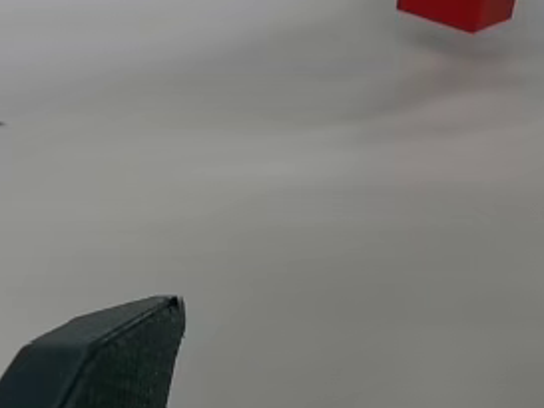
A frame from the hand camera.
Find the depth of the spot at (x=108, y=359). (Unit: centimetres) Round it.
8 cm
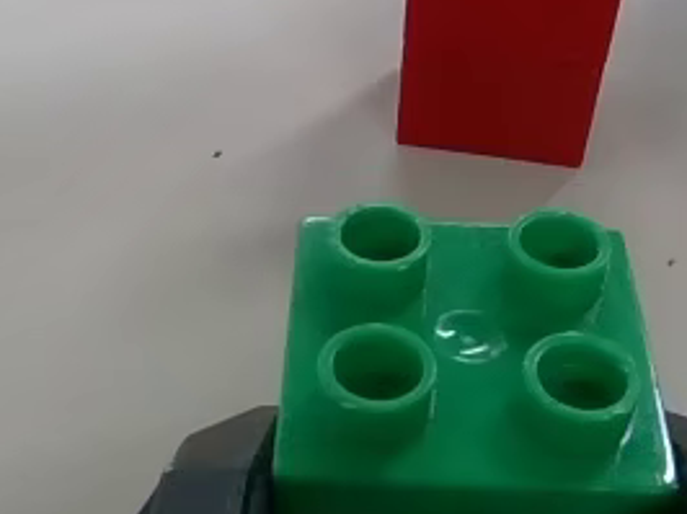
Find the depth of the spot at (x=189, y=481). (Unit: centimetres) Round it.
8 cm
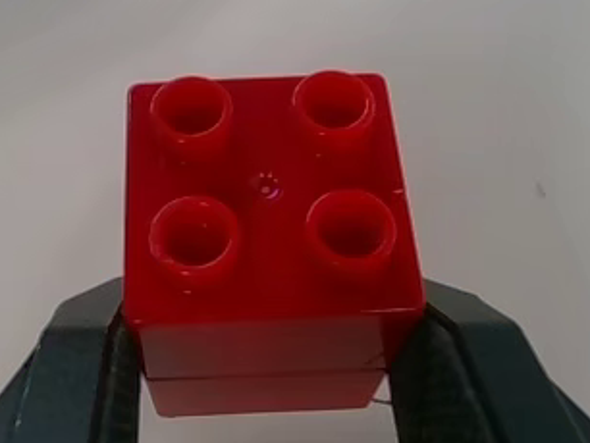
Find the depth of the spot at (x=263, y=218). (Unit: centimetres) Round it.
8 cm
